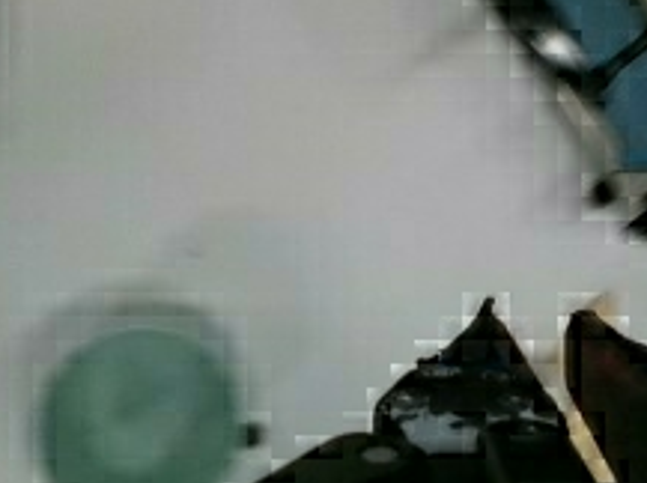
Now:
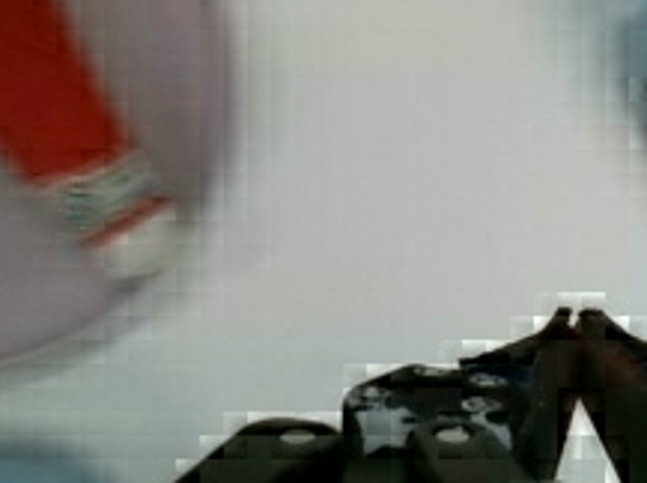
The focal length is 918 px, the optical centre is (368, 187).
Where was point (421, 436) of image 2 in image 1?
on the gripper
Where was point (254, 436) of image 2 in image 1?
on the gripper
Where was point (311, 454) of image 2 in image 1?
on the gripper
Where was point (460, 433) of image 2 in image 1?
on the gripper
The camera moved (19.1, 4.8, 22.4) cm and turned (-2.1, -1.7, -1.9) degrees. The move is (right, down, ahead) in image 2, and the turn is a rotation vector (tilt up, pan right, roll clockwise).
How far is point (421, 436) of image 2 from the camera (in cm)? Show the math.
Match in image 1: it moves with the camera, so can't triangulate
Depth by eye ≈ 11.3 cm
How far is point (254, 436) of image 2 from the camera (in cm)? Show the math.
Match in image 1: it moves with the camera, so can't triangulate
Depth by eye ≈ 11.1 cm
